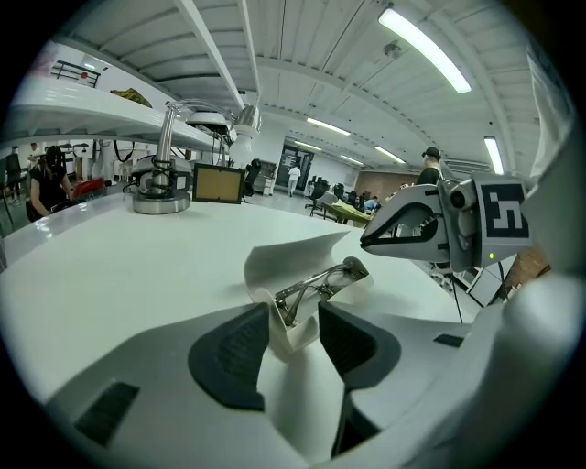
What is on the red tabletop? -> The tabletop is white, not red, and it holds a pair of glasses in an open white case or wrapper.
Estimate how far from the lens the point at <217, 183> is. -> 37.3cm
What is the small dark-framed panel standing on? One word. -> Table
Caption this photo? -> Robot grippers working at a white table
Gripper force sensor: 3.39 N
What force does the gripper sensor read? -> The gripper force sensor reads 3.39 N.
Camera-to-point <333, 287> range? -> 16.3cm
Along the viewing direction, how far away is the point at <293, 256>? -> 16.1cm
